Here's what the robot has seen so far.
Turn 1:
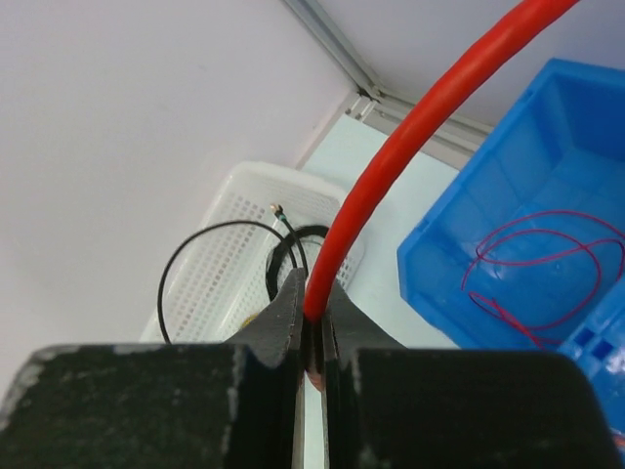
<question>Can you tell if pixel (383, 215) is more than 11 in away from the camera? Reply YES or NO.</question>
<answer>YES</answer>
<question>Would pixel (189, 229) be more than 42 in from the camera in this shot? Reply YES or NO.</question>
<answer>NO</answer>
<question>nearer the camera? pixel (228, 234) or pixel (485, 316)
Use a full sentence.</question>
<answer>Out of pixel (228, 234) and pixel (485, 316), closest to the camera is pixel (485, 316).</answer>
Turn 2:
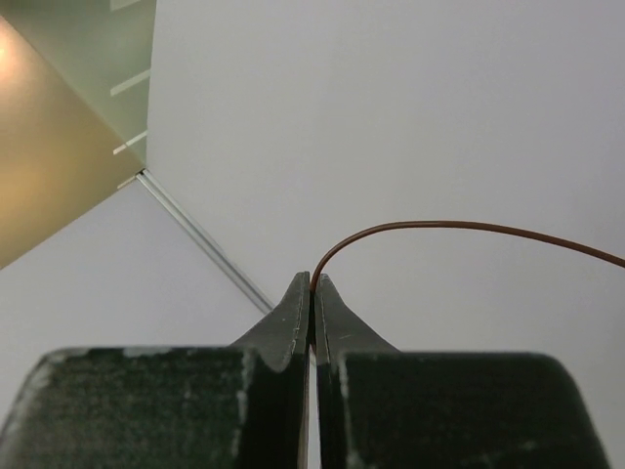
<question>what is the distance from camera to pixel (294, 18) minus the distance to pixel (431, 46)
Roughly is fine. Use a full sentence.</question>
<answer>Subtracting the depth of pixel (431, 46) from that of pixel (294, 18) gives 3 in.</answer>
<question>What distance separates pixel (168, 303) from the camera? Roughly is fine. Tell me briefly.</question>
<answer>The camera is separated from pixel (168, 303) by 35 in.</answer>
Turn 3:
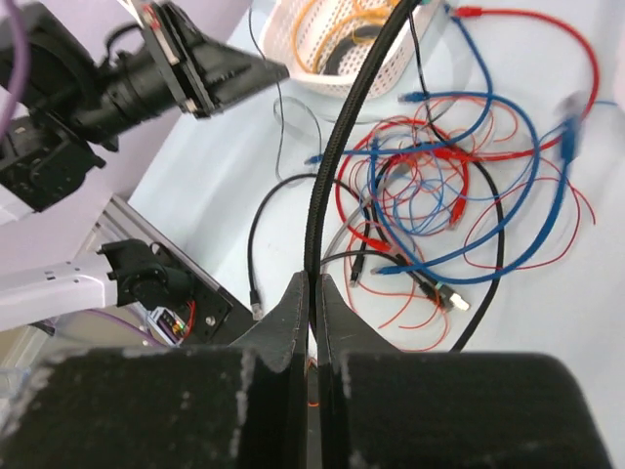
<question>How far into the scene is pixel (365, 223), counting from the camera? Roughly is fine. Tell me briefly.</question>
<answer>The depth of pixel (365, 223) is 21 in.</answer>
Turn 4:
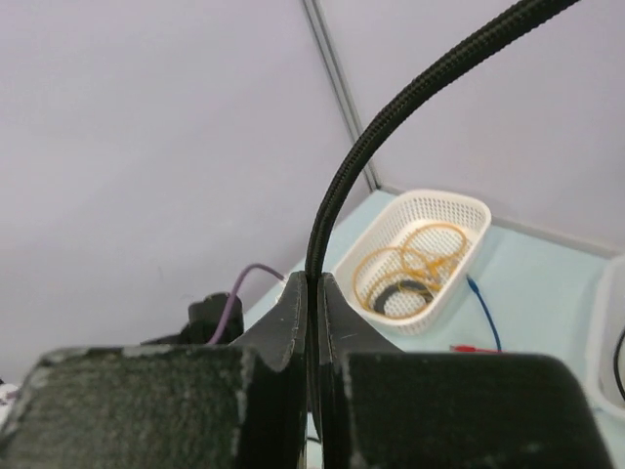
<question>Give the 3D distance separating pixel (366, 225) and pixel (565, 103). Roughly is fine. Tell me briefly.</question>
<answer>The distance from pixel (366, 225) to pixel (565, 103) is 21 in.</answer>
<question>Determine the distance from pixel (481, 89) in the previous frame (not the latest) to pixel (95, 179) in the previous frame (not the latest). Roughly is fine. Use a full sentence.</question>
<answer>The actual distance between pixel (481, 89) in the previous frame (not the latest) and pixel (95, 179) in the previous frame (not the latest) is close to 28 in.</answer>
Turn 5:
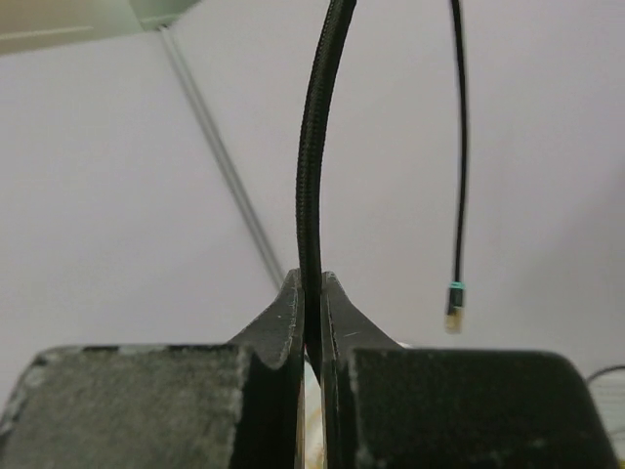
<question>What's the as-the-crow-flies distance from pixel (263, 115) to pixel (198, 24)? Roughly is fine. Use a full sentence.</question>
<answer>The vector from pixel (263, 115) to pixel (198, 24) has a length of 9 in.</answer>
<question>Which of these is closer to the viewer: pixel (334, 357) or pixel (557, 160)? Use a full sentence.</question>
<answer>Of pixel (334, 357) and pixel (557, 160), nearest the camera position is pixel (334, 357).</answer>
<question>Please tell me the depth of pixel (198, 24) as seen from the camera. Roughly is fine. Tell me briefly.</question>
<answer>Pixel (198, 24) has a depth from the camera of 33 in.</answer>
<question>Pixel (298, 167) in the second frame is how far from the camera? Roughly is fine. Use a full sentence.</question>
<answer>The depth of pixel (298, 167) in the second frame is 21 in.</answer>
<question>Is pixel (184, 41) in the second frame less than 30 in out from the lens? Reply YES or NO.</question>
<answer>YES</answer>
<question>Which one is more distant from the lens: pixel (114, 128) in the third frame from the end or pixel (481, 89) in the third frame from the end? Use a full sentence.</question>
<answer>Comparing how far pixel (114, 128) in the third frame from the end and pixel (481, 89) in the third frame from the end are from the camera, the farther is pixel (481, 89) in the third frame from the end.</answer>
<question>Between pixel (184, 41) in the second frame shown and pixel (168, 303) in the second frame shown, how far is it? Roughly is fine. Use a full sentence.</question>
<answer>The distance from pixel (168, 303) in the second frame shown to pixel (184, 41) in the second frame shown is 22 in.</answer>
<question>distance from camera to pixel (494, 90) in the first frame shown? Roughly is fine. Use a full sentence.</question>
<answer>Pixel (494, 90) in the first frame shown is at a depth of 16 in.</answer>
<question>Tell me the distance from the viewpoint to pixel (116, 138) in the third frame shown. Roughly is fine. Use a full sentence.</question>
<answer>From the lens, pixel (116, 138) in the third frame shown is about 16 in away.</answer>
